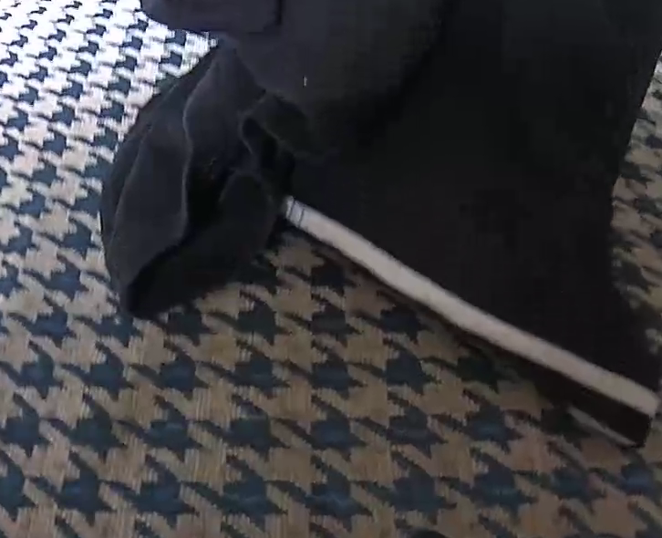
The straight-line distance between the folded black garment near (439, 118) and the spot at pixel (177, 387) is 12.3 centimeters.
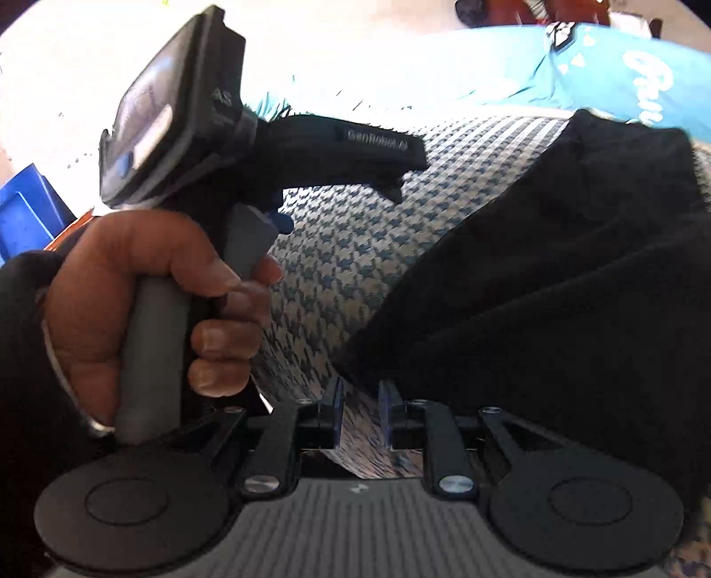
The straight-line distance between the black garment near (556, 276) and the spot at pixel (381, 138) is 12.7 centimeters.
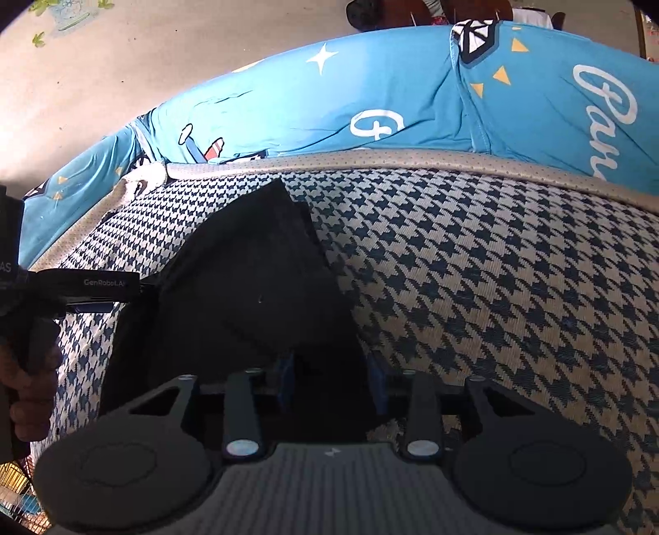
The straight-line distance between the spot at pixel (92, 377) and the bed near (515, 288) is 35.9 centimeters.
